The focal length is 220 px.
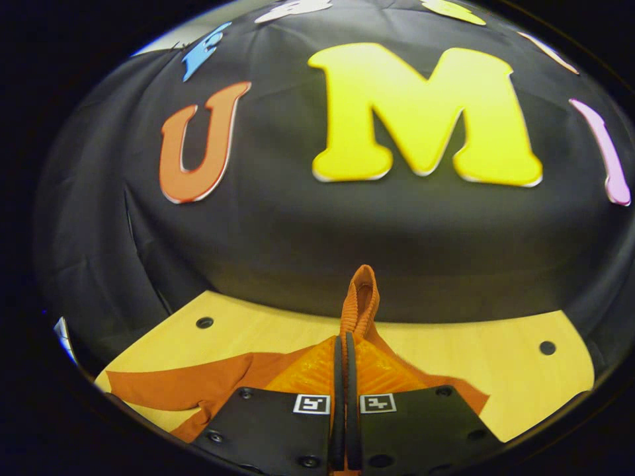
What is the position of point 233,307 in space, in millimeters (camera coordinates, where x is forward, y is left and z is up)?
(559, 251, -227)

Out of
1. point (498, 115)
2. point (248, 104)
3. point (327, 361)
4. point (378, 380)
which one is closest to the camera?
point (378, 380)

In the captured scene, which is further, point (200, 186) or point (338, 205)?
point (200, 186)

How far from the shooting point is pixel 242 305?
1.872 ft

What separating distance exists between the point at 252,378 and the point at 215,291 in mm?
396

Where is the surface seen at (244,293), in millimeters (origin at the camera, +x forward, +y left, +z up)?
(544, 206, -172)

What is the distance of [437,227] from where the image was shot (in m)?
0.281

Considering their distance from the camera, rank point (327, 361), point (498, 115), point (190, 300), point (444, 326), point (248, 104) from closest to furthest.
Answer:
1. point (327, 361)
2. point (498, 115)
3. point (248, 104)
4. point (444, 326)
5. point (190, 300)

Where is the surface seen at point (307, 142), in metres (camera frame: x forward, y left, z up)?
(0.307, 0.019, 0.172)

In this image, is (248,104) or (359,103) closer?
(359,103)

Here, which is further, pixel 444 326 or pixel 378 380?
pixel 444 326

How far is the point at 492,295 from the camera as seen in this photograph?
0.306 metres

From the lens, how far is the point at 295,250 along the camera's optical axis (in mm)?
390

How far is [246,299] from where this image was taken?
566mm

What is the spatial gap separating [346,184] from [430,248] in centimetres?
17.6

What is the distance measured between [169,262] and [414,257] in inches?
27.90

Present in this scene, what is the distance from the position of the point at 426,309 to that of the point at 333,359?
14.54 inches

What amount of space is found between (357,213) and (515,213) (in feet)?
0.866

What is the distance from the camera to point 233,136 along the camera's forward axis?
1.135ft

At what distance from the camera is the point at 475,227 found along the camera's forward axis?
0.846ft

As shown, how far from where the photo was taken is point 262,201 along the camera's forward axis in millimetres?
368

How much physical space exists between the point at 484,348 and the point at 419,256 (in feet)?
0.957

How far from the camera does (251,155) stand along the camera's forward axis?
1.140 feet
